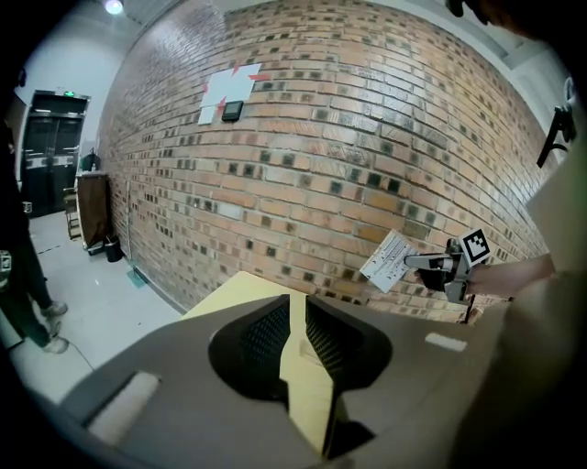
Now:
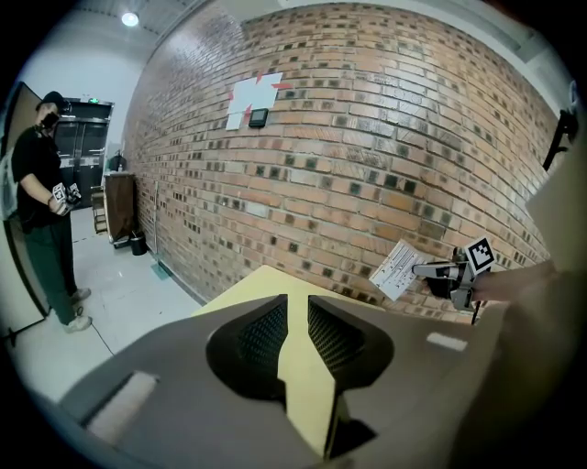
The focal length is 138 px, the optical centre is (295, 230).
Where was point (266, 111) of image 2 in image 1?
[241, 103]
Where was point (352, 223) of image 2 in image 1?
[333, 225]
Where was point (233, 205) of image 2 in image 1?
[205, 207]
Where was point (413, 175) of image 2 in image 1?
[397, 173]
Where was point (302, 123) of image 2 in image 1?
[279, 116]
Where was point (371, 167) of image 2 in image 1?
[352, 164]
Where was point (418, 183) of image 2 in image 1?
[403, 182]
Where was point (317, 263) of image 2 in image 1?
[297, 267]
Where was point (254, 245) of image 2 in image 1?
[229, 249]
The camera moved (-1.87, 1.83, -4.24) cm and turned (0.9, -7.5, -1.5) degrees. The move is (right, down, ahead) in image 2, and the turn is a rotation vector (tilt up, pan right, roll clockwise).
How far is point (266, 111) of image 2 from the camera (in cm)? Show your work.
In image 1: (241, 103)
Lens distortion: too large to triangulate
Depth ≈ 50.2 cm
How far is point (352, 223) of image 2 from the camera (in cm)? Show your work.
In image 1: (333, 225)
Lens distortion: small
With the camera's turn undone = (333, 225) rotated by (-0.9, 7.5, 1.5) degrees = (353, 228)
Parallax in y = 228 - 223 = 5 px, too small to triangulate
Depth ≈ 50.3 cm
